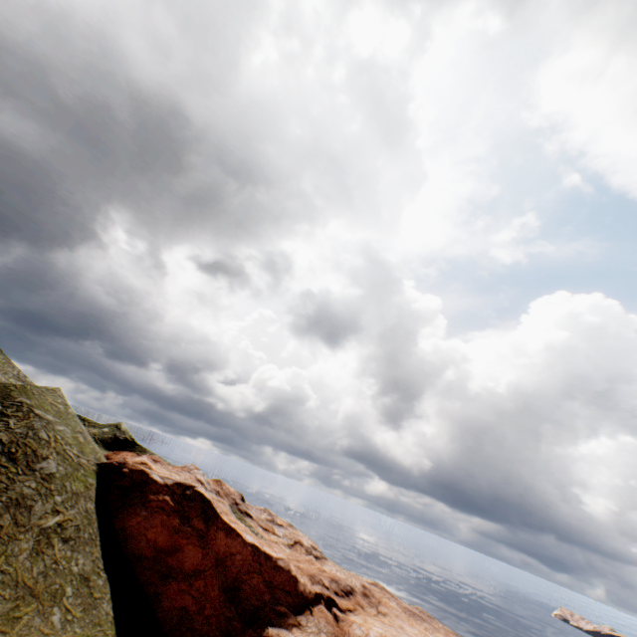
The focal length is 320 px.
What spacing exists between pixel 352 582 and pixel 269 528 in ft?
46.3

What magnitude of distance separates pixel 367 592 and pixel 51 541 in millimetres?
36901

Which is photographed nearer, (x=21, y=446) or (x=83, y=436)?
(x=21, y=446)

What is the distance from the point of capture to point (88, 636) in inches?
765

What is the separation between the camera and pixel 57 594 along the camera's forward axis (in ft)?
64.6

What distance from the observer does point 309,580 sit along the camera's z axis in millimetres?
34281

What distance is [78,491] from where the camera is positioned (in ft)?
85.5

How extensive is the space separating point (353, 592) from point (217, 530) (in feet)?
69.4

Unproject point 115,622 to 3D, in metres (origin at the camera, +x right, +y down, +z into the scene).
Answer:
(-13.72, 20.60, 21.58)

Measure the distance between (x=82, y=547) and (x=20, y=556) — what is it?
4.45m

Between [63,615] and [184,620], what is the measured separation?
9437mm

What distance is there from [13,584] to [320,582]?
2825 cm

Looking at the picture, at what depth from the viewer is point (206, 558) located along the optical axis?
27.8 metres

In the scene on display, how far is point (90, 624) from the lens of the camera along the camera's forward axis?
20.0 meters

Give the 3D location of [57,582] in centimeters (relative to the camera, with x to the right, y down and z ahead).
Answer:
(-1656, 1675, 2019)

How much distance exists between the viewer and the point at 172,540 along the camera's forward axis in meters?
28.2

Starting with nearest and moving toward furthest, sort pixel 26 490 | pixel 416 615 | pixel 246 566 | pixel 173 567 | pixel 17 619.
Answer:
pixel 17 619 < pixel 26 490 < pixel 173 567 < pixel 246 566 < pixel 416 615

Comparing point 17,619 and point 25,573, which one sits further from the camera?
point 25,573

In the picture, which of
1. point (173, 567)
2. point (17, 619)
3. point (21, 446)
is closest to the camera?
point (17, 619)

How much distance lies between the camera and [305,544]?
4897 cm

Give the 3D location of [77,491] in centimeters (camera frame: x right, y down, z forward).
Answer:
(-1967, 1407, 2595)

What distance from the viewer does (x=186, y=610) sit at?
25.3m

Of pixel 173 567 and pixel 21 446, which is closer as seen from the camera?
pixel 21 446
